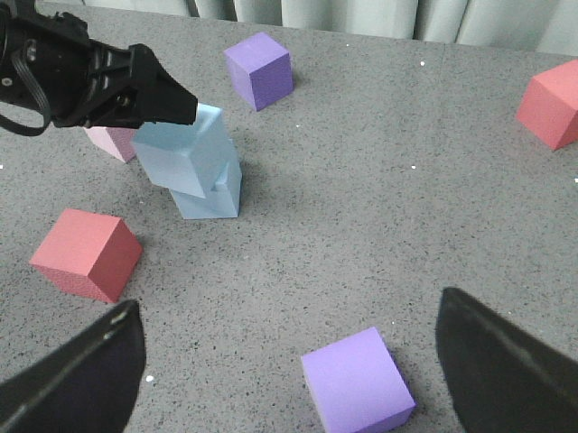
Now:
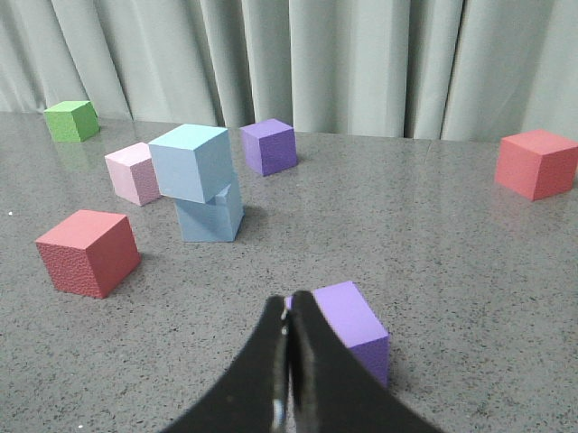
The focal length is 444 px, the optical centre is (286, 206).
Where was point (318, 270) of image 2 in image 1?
[330, 259]
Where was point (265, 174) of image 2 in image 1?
[258, 109]
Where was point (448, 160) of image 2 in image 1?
[465, 81]
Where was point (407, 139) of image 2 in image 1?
[418, 42]
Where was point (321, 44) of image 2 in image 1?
out of view
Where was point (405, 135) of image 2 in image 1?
[415, 35]
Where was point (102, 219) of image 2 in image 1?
[96, 224]
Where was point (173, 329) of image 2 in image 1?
[194, 343]
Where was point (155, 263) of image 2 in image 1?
[159, 252]
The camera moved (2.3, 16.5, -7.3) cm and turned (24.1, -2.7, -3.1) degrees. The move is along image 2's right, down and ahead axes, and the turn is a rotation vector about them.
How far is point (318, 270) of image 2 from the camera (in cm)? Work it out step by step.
Match in image 1: (330, 259)
Lens distortion: small
With the camera's turn undone = (330, 259) rotated by (-24.1, 2.7, 3.1) degrees = (351, 476)
Parallax in y = 476 - 270 = 206 px
Pixels from centre = 476 - 206 = 270 px
Depth = (focal length * move down - pixels from centre * move ahead) / parallax = (444 * 16.5 - 270 * (-7.3)) / 206 = (7326 - (-1971)) / 206 = 9297 / 206 = 45.1 cm
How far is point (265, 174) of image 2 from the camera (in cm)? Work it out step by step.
Match in image 1: (258, 109)
Lens distortion: small
With the camera's turn undone = (258, 109) rotated by (-24.1, 2.7, 3.1) degrees = (279, 298)
Parallax in y = 298 - 174 = 124 px
Pixels from centre = 298 - 206 = 92 px
Depth = (focal length * move down - pixels from centre * move ahead) / parallax = (444 * 16.5 - 92 * (-7.3)) / 124 = (7326 - (-671.6)) / 124 = 7997.6 / 124 = 64.5 cm
